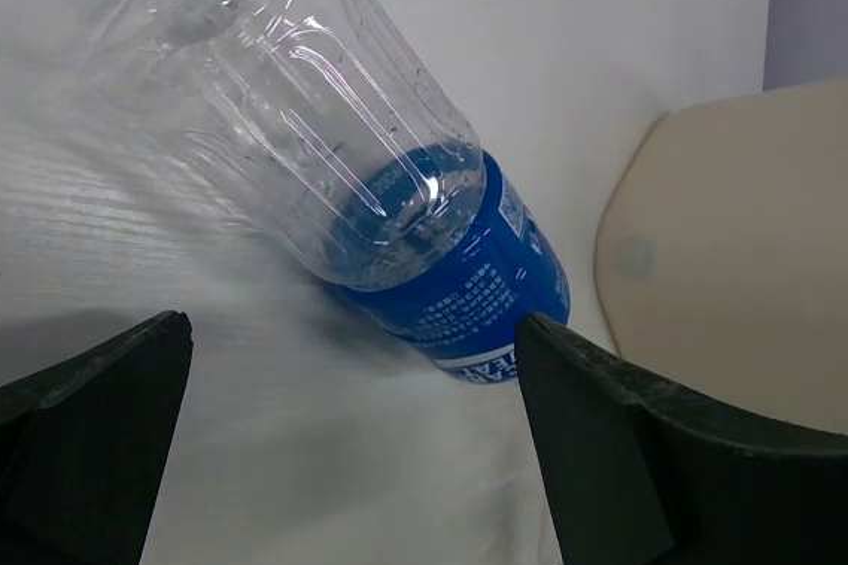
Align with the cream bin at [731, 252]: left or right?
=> right
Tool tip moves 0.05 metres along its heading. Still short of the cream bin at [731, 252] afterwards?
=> Yes
